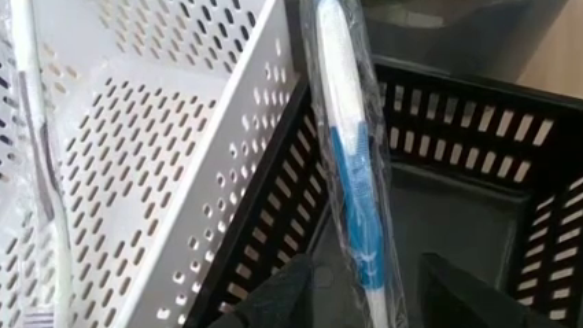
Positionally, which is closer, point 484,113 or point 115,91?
point 484,113

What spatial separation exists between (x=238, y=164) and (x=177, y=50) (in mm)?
112

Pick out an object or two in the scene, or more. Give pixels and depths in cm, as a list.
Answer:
- white-handled brush [36,158]: 18.5 cm
- wrapped blue toothbrush [350,201]: 15.1 cm

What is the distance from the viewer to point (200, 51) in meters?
0.23

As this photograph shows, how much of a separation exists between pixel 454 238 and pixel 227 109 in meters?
0.11

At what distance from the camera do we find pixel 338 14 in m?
0.16

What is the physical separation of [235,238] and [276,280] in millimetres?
62

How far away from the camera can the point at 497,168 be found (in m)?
0.18

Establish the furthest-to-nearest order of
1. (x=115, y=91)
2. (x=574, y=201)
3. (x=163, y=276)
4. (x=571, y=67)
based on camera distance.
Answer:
(x=115, y=91), (x=571, y=67), (x=574, y=201), (x=163, y=276)

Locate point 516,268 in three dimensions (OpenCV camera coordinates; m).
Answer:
(0.090, 0.042, 0.170)

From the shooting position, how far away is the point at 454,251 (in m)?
0.18

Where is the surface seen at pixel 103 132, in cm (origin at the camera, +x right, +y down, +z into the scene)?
(-9.8, -1.6, 24.0)

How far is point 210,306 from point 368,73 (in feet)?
0.32

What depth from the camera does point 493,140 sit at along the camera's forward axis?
0.17 meters

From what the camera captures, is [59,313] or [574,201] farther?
[59,313]

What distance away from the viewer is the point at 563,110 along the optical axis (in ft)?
0.48

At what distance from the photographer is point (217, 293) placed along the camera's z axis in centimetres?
14.3

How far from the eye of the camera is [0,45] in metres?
0.21
